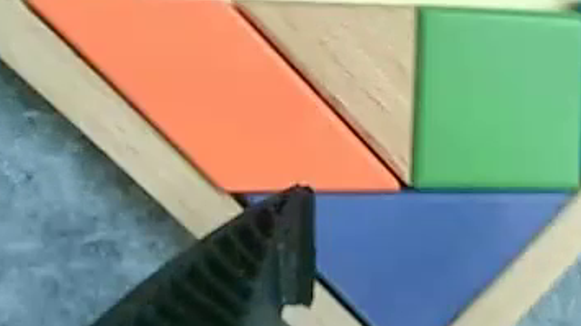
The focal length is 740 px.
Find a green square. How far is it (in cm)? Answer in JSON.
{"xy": [499, 86], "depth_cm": 15.6}
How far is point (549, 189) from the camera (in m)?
0.159
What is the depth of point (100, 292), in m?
0.150
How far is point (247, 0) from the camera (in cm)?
14.6
